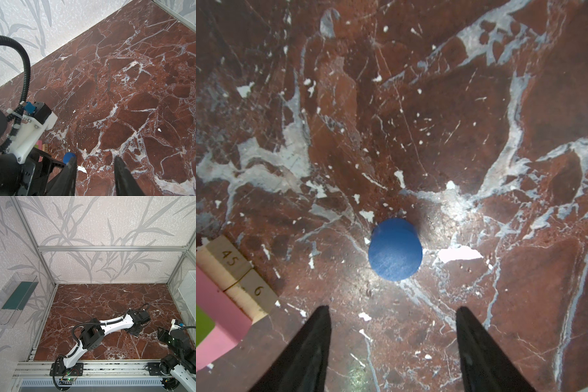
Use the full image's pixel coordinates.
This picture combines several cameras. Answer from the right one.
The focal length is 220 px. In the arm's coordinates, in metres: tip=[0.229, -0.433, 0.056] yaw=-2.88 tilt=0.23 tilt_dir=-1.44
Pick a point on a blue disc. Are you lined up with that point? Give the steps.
Blue disc: at (394, 249)
Spot straight below the gripper: (392, 279)
Error right in the image ≈ 0.002 m
Error up in the image ≈ 0.018 m
Image right, in the arm's axes = (cos(yaw), sin(yaw)) = (cos(-2.88), sin(-2.88)) = (-0.966, -0.259)
Image up, in the arm's axes = (-sin(yaw), cos(yaw)) = (0.259, -0.966)
Move = error right × image right + error up × image up = 0.002 × (-0.966, -0.259) + 0.018 × (0.259, -0.966) = (0.003, -0.018) m
Target = tip + move = (0.229, -0.433) + (0.003, -0.018) = (0.232, -0.451) m
Distance to move = √(0.003² + (-0.018)²) = 0.018 m
Lined up (within 0.02 m)? 0.018 < 0.02, so yes
